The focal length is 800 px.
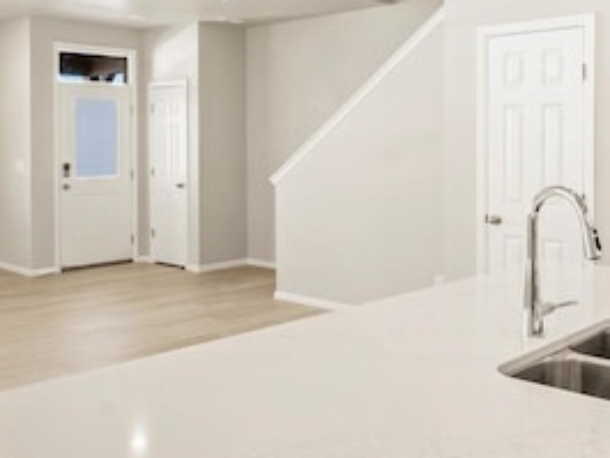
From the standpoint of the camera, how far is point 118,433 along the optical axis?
4.51ft

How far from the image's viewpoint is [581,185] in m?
4.15

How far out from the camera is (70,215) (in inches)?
323

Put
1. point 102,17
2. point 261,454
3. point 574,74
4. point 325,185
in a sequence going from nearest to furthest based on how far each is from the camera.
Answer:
point 261,454 < point 574,74 < point 325,185 < point 102,17

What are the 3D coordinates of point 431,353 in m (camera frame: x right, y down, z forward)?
(0.29, 0.28, 1.84)

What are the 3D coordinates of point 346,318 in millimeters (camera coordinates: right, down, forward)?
(112, 237, 2183)

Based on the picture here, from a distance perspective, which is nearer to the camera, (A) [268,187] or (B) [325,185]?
(B) [325,185]

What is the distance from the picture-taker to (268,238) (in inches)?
334

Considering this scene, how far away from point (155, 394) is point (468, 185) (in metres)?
3.37

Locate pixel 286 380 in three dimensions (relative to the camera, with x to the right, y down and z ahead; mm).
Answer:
(-37, 304, 1659)

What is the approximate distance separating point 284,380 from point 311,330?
400mm

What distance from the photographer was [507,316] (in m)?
2.16

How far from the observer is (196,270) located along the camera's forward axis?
8154 mm

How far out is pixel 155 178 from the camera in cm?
868

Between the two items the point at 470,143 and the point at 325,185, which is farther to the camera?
the point at 325,185

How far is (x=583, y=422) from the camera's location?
4.64 feet

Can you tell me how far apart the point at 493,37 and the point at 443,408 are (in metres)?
3.35

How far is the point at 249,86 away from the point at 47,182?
2308 millimetres

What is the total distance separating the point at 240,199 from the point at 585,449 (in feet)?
24.2

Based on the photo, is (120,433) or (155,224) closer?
(120,433)

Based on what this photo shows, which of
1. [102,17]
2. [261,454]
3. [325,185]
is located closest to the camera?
[261,454]

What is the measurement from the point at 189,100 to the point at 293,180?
7.16 ft

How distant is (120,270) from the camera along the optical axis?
326 inches
